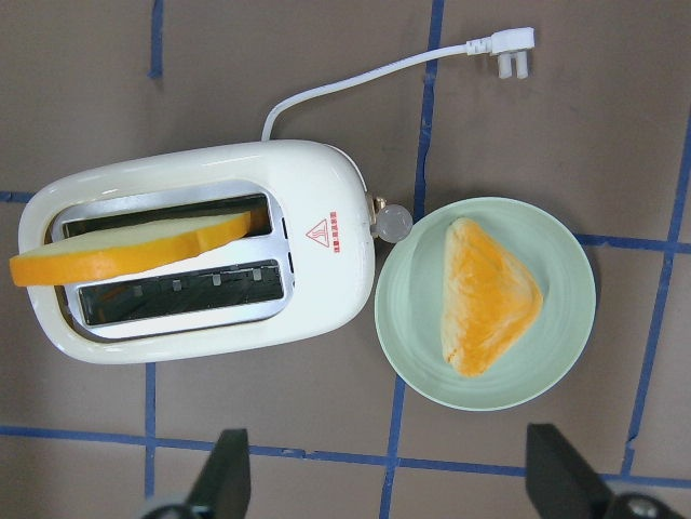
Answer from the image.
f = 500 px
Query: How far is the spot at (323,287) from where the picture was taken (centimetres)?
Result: 31.0 centimetres.
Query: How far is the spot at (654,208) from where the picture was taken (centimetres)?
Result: 45.5 centimetres.
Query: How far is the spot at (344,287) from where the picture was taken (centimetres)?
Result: 31.0 centimetres.
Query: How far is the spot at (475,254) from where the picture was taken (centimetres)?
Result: 42.4 centimetres.
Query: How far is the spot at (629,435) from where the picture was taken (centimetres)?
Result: 49.4 centimetres.
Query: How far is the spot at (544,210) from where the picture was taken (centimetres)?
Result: 45.7 centimetres.
